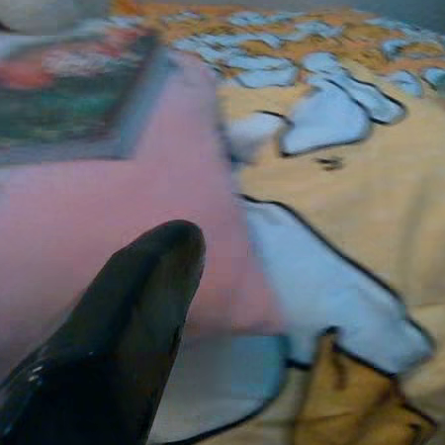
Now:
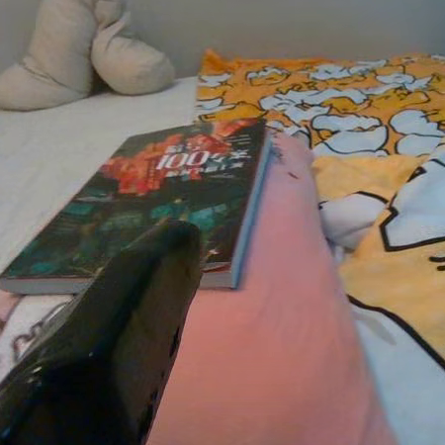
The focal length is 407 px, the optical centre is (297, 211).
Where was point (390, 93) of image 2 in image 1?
[304, 39]
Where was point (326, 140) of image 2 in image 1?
[237, 76]
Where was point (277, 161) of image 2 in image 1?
[177, 72]
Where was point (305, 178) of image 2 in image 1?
[203, 88]
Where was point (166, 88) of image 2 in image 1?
[67, 27]
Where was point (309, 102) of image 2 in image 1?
[224, 44]
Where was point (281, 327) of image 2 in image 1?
[165, 187]
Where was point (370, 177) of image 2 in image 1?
[273, 101]
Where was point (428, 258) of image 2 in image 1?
[316, 160]
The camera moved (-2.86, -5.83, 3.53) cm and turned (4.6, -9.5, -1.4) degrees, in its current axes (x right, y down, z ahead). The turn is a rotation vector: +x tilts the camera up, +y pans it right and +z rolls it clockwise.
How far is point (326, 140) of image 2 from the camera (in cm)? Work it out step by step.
Match in image 1: (237, 76)
Lens distortion: small
Without the rotation = (237, 76) rotated by (-4.6, 9.5, 1.4) degrees = (308, 112)
Disparity in y = 112 - 140 = -28 px
Pixels from centre = 112 - 211 = -99 px
Depth = (focal length × move down - pixels from centre × move ahead) / disparity = (407 × (-5.83) - (-99) × 3.53) / (-28) = (-2372.81 - (-349.47)) / (-28) = -2023.34 / (-28) = 72.3 cm
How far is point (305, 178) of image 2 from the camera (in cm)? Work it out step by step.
Match in image 1: (203, 88)
Lens distortion: small
Without the rotation = (203, 88) rotated by (-4.6, 9.5, 1.4) degrees = (276, 124)
Disparity in y = 124 - 178 = -54 px
Pixels from centre = 124 - 211 = -87 px
Depth = (focal length × move down - pixels from centre × move ahead) / disparity = (407 × (-5.83) - (-87) × 3.53) / (-54) = (-2372.81 - (-307.11)) / (-54) = -2065.7 / (-54) = 38.3 cm
